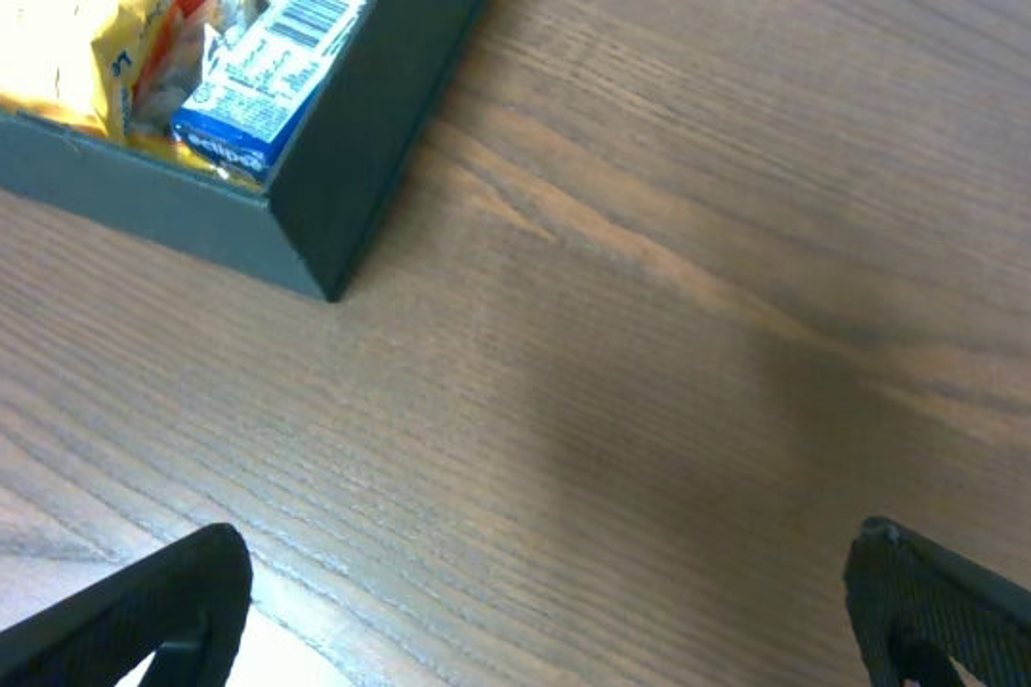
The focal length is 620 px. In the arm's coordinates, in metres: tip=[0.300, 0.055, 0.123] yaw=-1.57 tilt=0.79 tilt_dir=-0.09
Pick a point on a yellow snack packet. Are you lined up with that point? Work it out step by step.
Yellow snack packet: at (54, 63)
Spot straight below the gripper: (508, 570)
Gap right in the picture ≈ -0.143 m
Gap up in the picture ≈ 0.140 m
Picture right, in the arm's axes = (cos(yaw), sin(yaw)) = (cos(-1.57), sin(-1.57)) = (0.001, -1.000)
Picture up, in the arm's axes = (-sin(yaw), cos(yaw)) = (1.000, 0.001)
Move = gap right * picture right + gap up * picture up = -0.143 * (0.001, -1.000) + 0.140 * (1.000, 0.001) = (0.140, 0.143) m
New position = tip + move = (0.300, 0.055) + (0.140, 0.143) = (0.440, 0.198) m
Length of the move = sqrt(0.140^2 + 0.143^2) = 0.200 m
Lined up (within 0.02 m)? 0.200 >= 0.02, so no
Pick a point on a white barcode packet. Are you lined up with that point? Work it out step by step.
White barcode packet: at (235, 121)
Spot straight below the gripper: (508, 570)
Gap right in the picture ≈ -0.090 m
Gap up in the picture ≈ 0.129 m
Picture right, in the arm's axes = (cos(yaw), sin(yaw)) = (cos(-1.57), sin(-1.57)) = (0.001, -1.000)
Picture up, in the arm's axes = (-sin(yaw), cos(yaw)) = (1.000, 0.001)
Move = gap right * picture right + gap up * picture up = -0.090 * (0.001, -1.000) + 0.129 * (1.000, 0.001) = (0.129, 0.090) m
New position = tip + move = (0.300, 0.055) + (0.129, 0.090) = (0.429, 0.145) m
Length of the move = sqrt(0.129^2 + 0.090^2) = 0.157 m
Lined up (within 0.02 m)? 0.157 >= 0.02, so no
